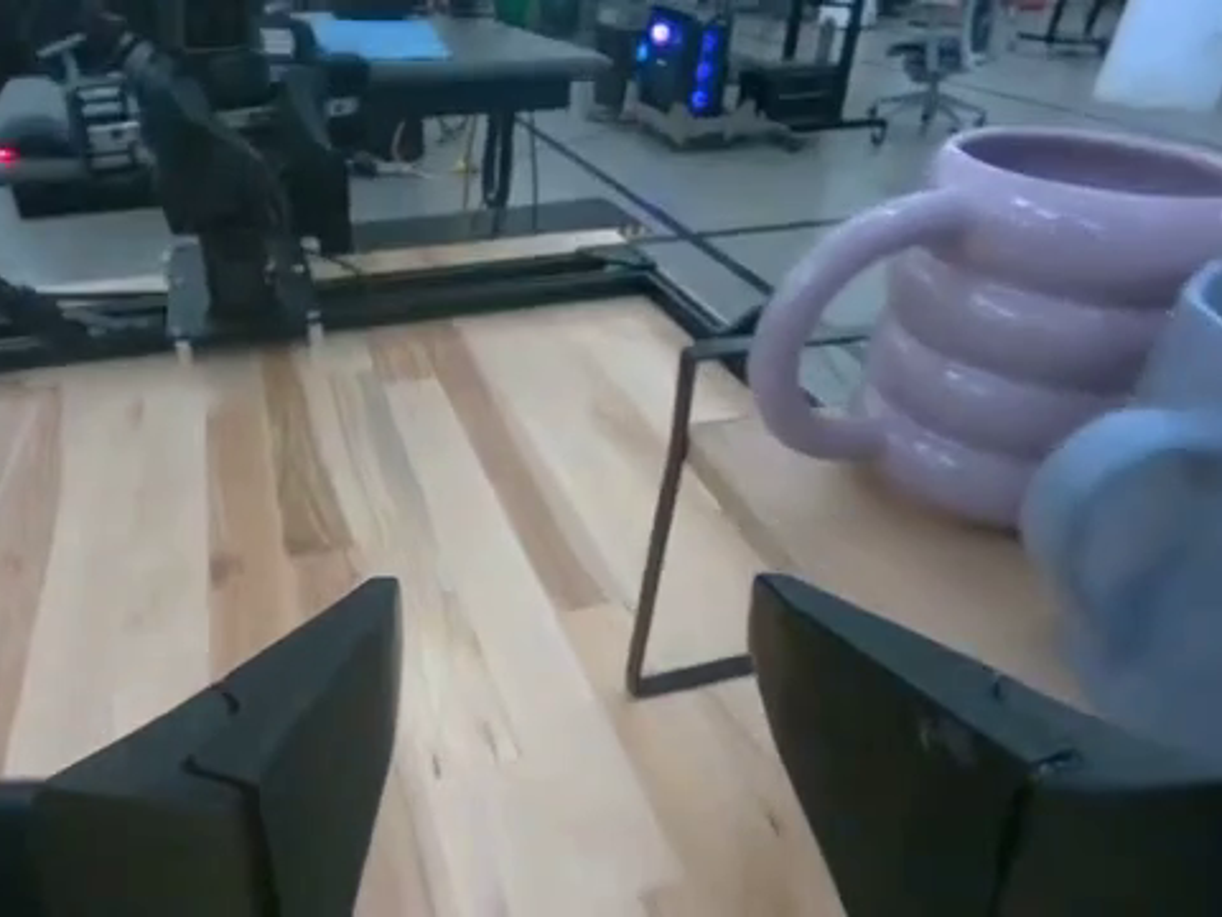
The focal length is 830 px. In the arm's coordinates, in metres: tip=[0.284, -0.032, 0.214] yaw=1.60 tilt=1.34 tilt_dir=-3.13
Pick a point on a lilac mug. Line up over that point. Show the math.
Lilac mug: pixel (1062, 227)
Spot straight below the gripper: below the image
Offset right in the image ~ 0.133 m
Offset up in the image ~ 0.126 m
Image right, in the arm's axes = (cos(yaw), sin(yaw)) = (cos(1.60), sin(1.60)) = (-0.029, 1.000)
Image up, in the arm's axes = (-sin(yaw), cos(yaw)) = (-1.000, -0.029)
Move = offset right * image right + offset up * image up = 0.133 * (-0.029, 1.000) + 0.126 * (-1.000, -0.029) = (-0.130, 0.129) m
Target = tip + move = (0.284, -0.032) + (-0.130, 0.129) = (0.154, 0.097) m
Length of the move = sqrt((-0.130)**2 + 0.129**2) = 0.183 m
Lined up to begin with (within 0.02 m)? 0.183 >= 0.02, so no
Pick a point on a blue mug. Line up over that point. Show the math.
Blue mug: pixel (1164, 513)
Spot straight below the gripper: below the image
Offset right in the image ~ 0.134 m
Offset up in the image ~ 0.059 m
Image right, in the arm's axes = (cos(yaw), sin(yaw)) = (cos(1.60), sin(1.60)) = (-0.029, 1.000)
Image up, in the arm's axes = (-sin(yaw), cos(yaw)) = (-1.000, -0.029)
Move = offset right * image right + offset up * image up = 0.134 * (-0.029, 1.000) + 0.059 * (-1.000, -0.029) = (-0.063, 0.132) m
Target = tip + move = (0.284, -0.032) + (-0.063, 0.132) = (0.221, 0.100) m
Length of the move = sqrt((-0.063)**2 + 0.132**2) = 0.146 m
Lined up to begin with (within 0.02 m)? 0.146 >= 0.02, so no
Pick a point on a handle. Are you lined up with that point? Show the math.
Handle: pixel (927, 215)
Spot straight below the gripper: below the image
Offset right in the image ~ 0.104 m
Offset up in the image ~ 0.139 m
Image right, in the arm's axes = (cos(yaw), sin(yaw)) = (cos(1.60), sin(1.60)) = (-0.029, 1.000)
Image up, in the arm's axes = (-sin(yaw), cos(yaw)) = (-1.000, -0.029)
Move = offset right * image right + offset up * image up = 0.104 * (-0.029, 1.000) + 0.139 * (-1.000, -0.029) = (-0.142, 0.100) m
Target = tip + move = (0.284, -0.032) + (-0.142, 0.100) = (0.142, 0.068) m
Length of the move = sqrt((-0.142)**2 + 0.100**2) = 0.174 m
Lined up (within 0.02 m)? 0.174 >= 0.02, so no
